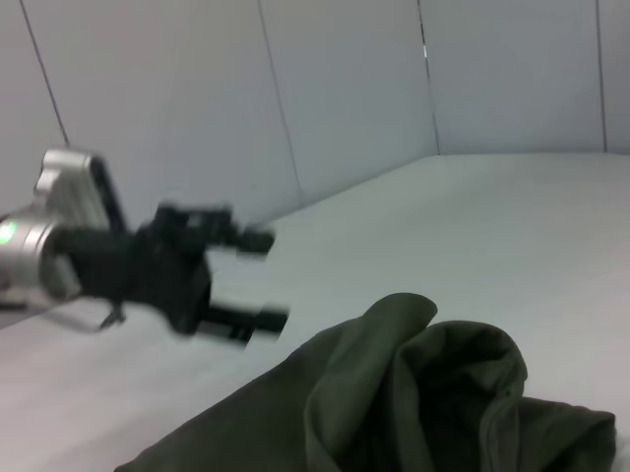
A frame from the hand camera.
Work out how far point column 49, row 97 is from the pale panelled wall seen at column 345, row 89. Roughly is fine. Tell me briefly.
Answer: Approximately 559 mm.
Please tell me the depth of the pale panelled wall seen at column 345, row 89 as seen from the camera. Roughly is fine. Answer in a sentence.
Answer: It's roughly 1196 mm from the lens.
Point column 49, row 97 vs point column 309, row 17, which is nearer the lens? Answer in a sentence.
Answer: It looks like point column 49, row 97 is nearer.
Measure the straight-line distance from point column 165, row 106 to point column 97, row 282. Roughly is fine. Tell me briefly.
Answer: Approximately 595 mm.
